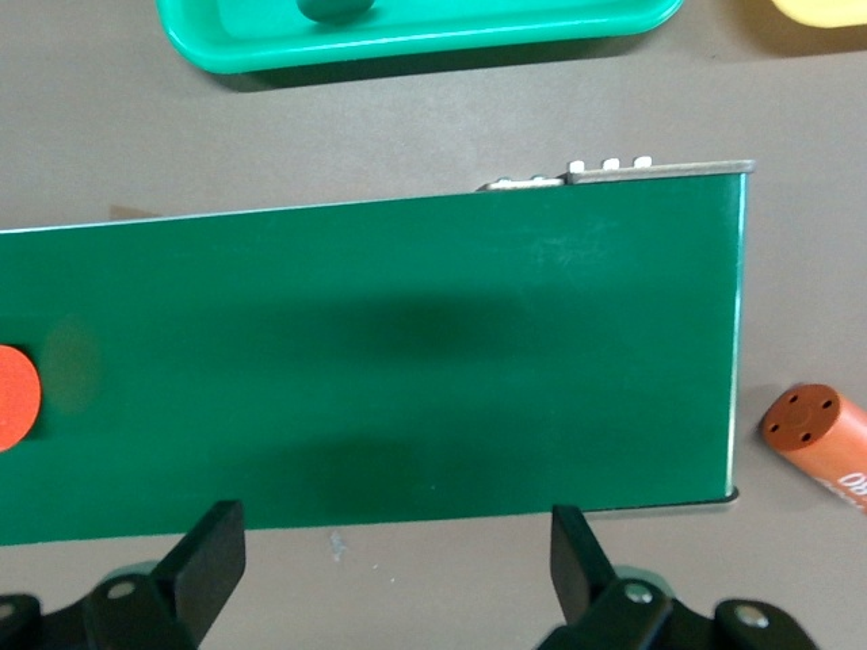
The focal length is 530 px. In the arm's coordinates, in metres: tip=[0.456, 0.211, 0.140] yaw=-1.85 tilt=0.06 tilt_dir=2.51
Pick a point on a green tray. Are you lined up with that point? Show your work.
Green tray: at (482, 352)
Where the gripper would land: (415, 429)
Offset right in the picture ~ 0.030 m
Offset up in the picture ~ 0.036 m
Picture right, in the arm's axes = (cos(yaw), sin(yaw)) = (cos(-1.85), sin(-1.85)) = (-0.276, -0.961)
Picture up, in the arm's axes = (-sin(yaw), cos(yaw)) = (0.961, -0.276)
Move = offset right * picture right + offset up * picture up = 0.030 * (-0.276, -0.961) + 0.036 * (0.961, -0.276) = (0.026, -0.039) m
Target = tip + move = (0.456, 0.211) + (0.026, -0.039) = (0.482, 0.172) m
Distance to move = sqrt(0.026**2 + (-0.039)**2) = 0.047 m
Lined up (within 0.02 m)? 0.047 >= 0.02, so no
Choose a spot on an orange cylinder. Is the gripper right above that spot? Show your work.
Orange cylinder: at (817, 429)
Where the gripper would land: (415, 429)
Offset right in the picture ~ 0.211 m
Offset up in the picture ~ -0.015 m
Picture right, in the arm's axes = (cos(yaw), sin(yaw)) = (cos(-1.85), sin(-1.85)) = (-0.276, -0.961)
Picture up, in the arm's axes = (-sin(yaw), cos(yaw)) = (0.961, -0.276)
Move = offset right * picture right + offset up * picture up = 0.211 * (-0.276, -0.961) + (-0.015) * (0.961, -0.276) = (-0.073, -0.199) m
Target = tip + move = (0.456, 0.211) + (-0.073, -0.199) = (0.383, 0.012) m
Distance to move = sqrt((-0.073)**2 + (-0.199)**2) = 0.212 m
Lined up (within 0.02 m)? 0.212 >= 0.02, so no
